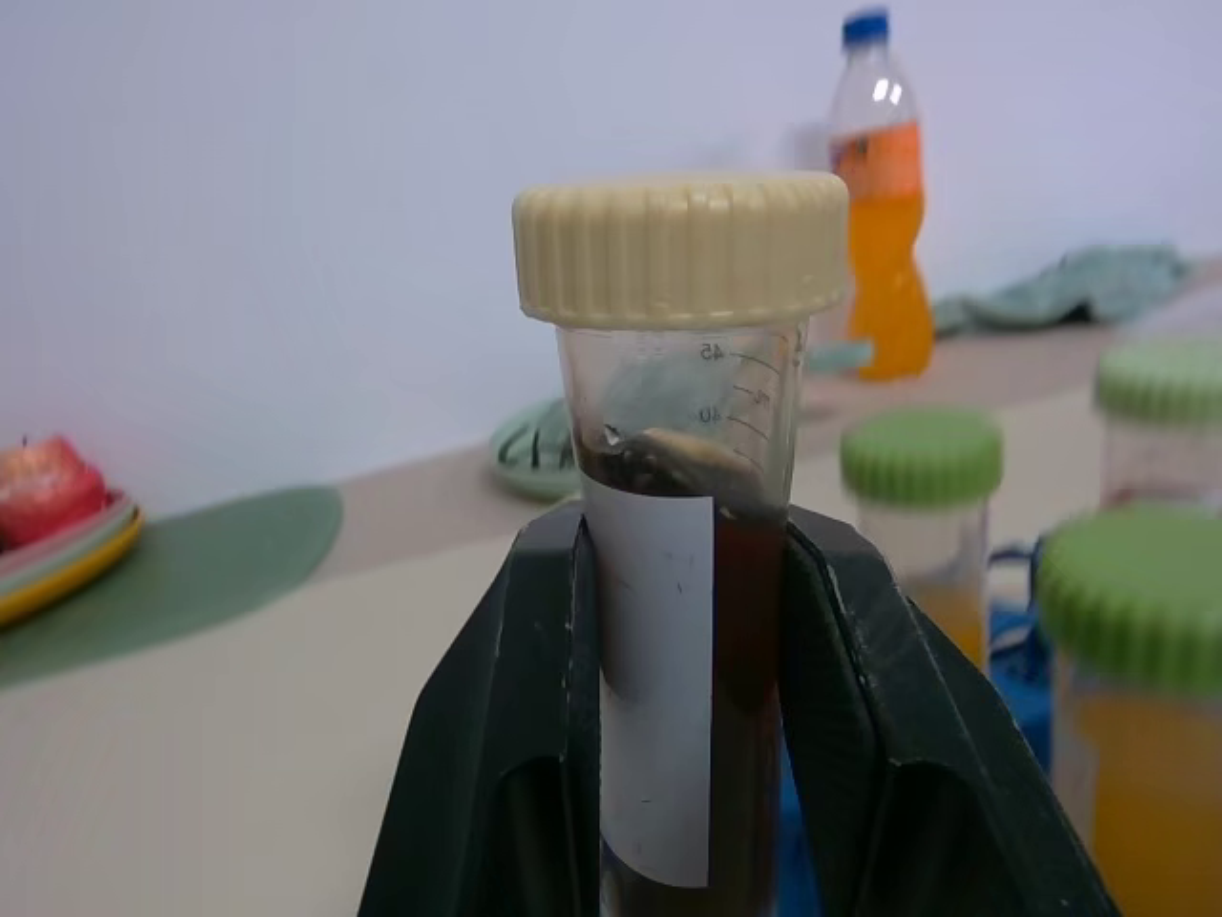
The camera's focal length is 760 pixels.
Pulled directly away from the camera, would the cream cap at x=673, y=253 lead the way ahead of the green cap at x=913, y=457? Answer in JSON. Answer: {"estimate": "no"}
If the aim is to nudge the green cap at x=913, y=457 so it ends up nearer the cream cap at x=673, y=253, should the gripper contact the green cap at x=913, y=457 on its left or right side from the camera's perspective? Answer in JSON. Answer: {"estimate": "right"}
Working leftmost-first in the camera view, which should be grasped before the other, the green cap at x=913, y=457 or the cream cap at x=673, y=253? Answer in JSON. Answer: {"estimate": "the cream cap"}
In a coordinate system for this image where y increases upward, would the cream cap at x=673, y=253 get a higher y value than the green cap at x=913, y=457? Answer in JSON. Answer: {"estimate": "yes"}
